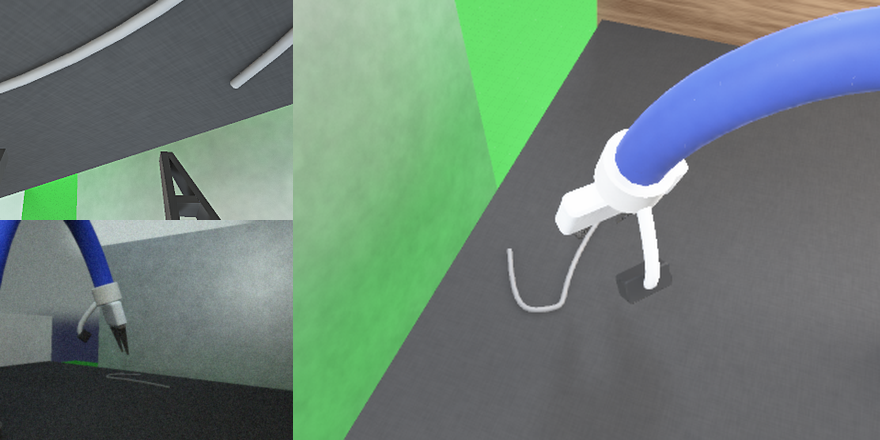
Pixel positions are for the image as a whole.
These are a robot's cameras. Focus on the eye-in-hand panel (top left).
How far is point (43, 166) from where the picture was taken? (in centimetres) approx. 34.7 centimetres
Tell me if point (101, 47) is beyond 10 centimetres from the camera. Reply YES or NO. YES
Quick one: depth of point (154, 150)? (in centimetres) approx. 77.0 centimetres
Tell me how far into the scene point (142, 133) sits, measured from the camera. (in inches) approx. 11.4 inches
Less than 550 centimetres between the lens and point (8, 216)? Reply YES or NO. YES
